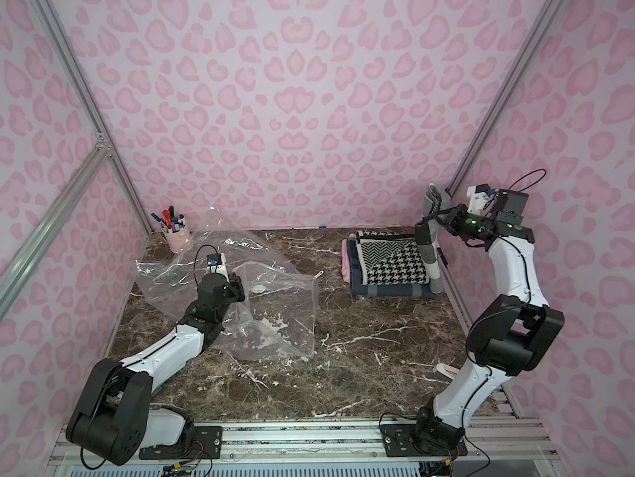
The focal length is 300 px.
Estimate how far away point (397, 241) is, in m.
1.05
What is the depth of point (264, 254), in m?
1.12
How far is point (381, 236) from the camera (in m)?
1.08
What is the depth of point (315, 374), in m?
0.86
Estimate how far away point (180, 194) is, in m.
1.15
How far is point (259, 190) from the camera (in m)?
1.14
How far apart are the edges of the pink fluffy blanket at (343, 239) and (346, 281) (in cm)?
19.2
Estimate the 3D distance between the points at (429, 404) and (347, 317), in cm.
34.3
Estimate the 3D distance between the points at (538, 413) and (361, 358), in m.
0.46
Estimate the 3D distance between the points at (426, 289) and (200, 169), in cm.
88.7
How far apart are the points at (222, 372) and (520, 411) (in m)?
0.85
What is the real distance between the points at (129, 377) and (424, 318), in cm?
87.7
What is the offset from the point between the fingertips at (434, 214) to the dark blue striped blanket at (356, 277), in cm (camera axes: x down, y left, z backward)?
19.6, 19.2, -14.4
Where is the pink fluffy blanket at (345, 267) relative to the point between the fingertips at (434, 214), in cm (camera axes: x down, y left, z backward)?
16.4, 21.9, -19.2
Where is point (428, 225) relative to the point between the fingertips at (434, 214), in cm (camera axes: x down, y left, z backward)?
3.6, 4.7, 5.2
